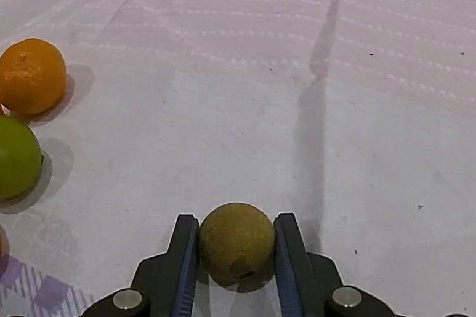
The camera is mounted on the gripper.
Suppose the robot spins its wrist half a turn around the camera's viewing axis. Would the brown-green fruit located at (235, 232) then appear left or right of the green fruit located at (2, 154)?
left
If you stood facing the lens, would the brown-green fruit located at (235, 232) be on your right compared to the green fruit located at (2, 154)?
no
